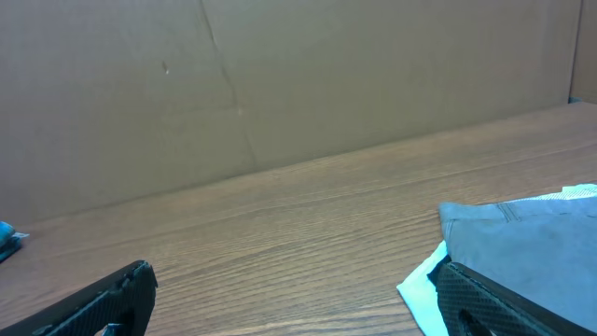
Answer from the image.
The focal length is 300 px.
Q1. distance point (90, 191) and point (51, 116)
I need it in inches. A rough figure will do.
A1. 7 inches.

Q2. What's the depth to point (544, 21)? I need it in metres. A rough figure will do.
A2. 0.56 metres.

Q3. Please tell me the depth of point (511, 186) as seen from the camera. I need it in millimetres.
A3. 413 millimetres.

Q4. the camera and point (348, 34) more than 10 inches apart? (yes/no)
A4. Yes.

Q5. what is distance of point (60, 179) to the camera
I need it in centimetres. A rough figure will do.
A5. 64 centimetres.

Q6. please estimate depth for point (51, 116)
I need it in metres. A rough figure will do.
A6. 0.58 metres.

